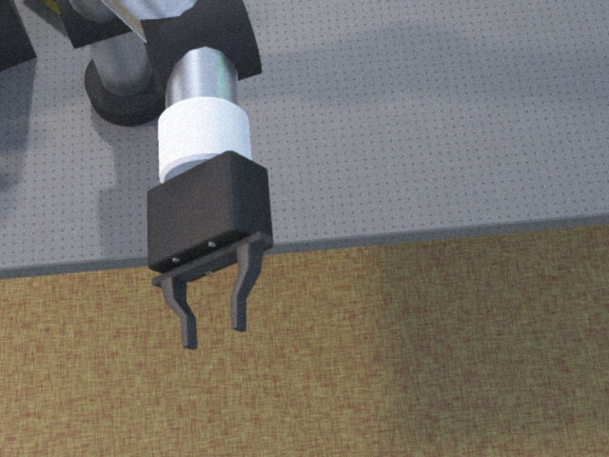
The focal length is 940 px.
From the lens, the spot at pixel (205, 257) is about 651mm away.
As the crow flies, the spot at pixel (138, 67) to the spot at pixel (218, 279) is 897mm.
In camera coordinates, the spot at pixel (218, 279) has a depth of 1836mm.
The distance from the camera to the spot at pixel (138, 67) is 980mm.
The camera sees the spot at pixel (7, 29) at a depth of 1015mm.
